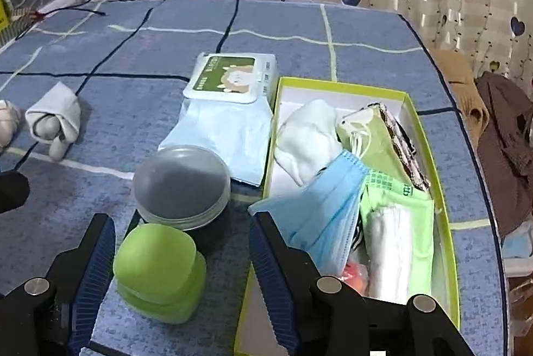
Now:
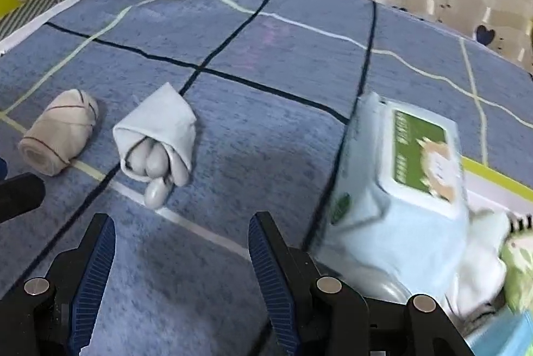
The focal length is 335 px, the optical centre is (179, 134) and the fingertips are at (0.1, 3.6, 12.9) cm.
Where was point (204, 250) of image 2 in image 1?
[90, 177]
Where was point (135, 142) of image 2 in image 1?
[38, 118]
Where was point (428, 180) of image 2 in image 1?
[223, 85]
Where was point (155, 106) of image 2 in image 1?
[51, 95]
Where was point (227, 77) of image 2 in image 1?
[110, 75]
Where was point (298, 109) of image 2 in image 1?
[159, 83]
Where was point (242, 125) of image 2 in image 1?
[118, 102]
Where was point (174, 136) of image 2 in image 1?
[63, 108]
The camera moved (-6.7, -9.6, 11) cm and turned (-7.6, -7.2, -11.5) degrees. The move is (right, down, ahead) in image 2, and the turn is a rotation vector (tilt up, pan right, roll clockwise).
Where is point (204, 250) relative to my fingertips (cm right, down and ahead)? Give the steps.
In image 1: (90, 177)
Lens distortion: small
Corrected for the turn = (90, 177) rotated by (7.6, 7.2, 11.5) degrees = (132, 118)
Shift in y = 118 - 250 = -132 px
Pixels from centre = 118 - 134 = -16 px
Depth = (focal length * move down - pixels from centre * move ahead) / shift = (335 * (-9.6) - (-16) * 11) / (-132) = (-3216 - (-176)) / (-132) = -3040 / (-132) = 23.0 cm
Right of the camera ≈ 1.8 cm
Down from the camera ≈ 8.3 cm
Offset = (right, down, depth) - fingertips = (1.8, 8.3, 23.0) - (0.1, 3.6, 12.9) = (1.7, 4.7, 10.1) cm
Would the fingertips close on that exact spot? no
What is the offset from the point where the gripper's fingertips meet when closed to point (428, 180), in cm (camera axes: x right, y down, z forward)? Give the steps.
In image 1: (223, 85)
Lens distortion: too large to triangulate
Estimated depth ≈ 16.2 cm
Right of the camera ≈ 15.2 cm
Down from the camera ≈ 2.8 cm
Offset = (right, down, depth) - fingertips = (15.2, 2.8, 16.2) - (0.1, 3.6, 12.9) = (15.1, -0.8, 3.3) cm
Would the fingertips close on that exact spot? no
